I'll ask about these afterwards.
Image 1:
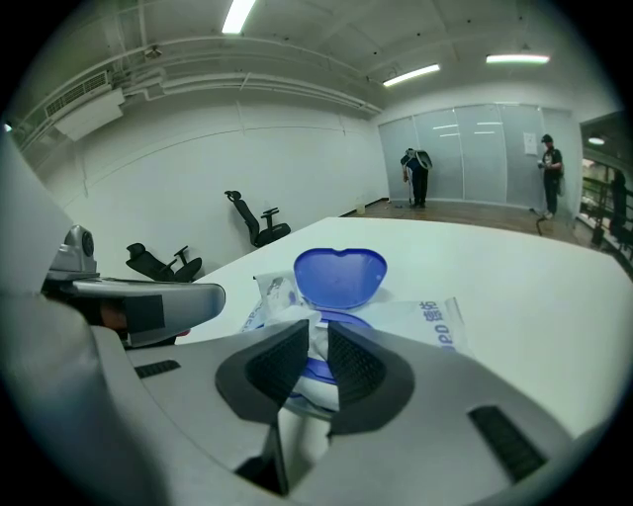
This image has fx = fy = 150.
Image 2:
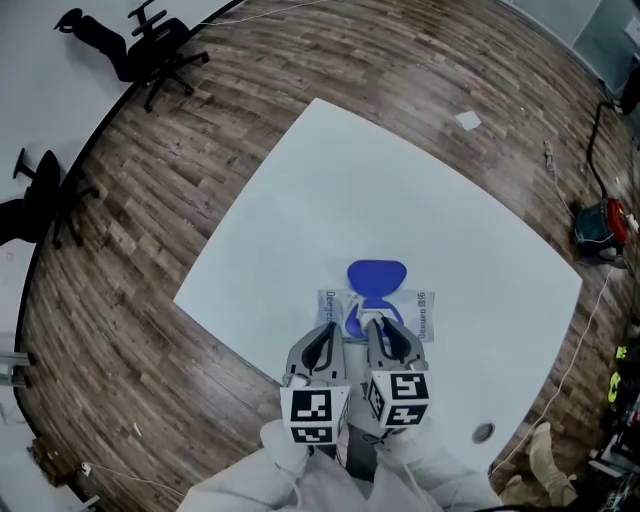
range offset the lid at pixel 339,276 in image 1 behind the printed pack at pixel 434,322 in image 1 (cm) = 6.8
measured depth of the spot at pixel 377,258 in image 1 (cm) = 16.1
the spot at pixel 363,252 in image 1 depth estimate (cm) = 17.1
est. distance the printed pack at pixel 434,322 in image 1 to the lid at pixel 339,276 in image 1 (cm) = 10.0
